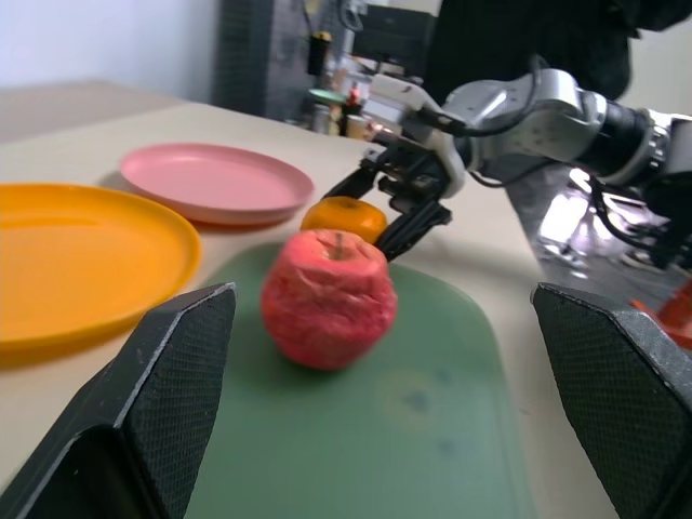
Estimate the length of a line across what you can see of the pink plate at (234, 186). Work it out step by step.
Physical size ~ 18.5 cm
Edge pixels: (121, 171), (309, 197)
Size in pixels = sqrt((309 - 121)**2 + (197 - 171)**2) = 190 px
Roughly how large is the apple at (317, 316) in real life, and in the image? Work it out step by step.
Physical size ~ 7.5 cm
Edge pixels: (291, 358), (365, 242)
Size in pixels = sqrt((365 - 291)**2 + (358 - 242)**2) = 138 px
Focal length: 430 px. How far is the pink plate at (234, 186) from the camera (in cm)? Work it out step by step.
Depth = focal length * physical size / size in pixels = 430 * 18.5 / 190 = 41.9 cm
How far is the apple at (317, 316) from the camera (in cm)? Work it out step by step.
Depth = focal length * physical size / size in pixels = 430 * 7.5 / 138 = 23.4 cm
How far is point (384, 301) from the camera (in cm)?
22.9
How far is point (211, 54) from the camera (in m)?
1.075
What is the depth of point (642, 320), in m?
0.070
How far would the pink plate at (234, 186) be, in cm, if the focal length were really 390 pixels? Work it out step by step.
Depth = focal length * physical size / size in pixels = 390 * 18.5 / 190 = 38.0 cm
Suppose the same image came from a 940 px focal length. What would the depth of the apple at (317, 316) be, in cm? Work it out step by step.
Depth = focal length * physical size / size in pixels = 940 * 7.5 / 138 = 51.1 cm
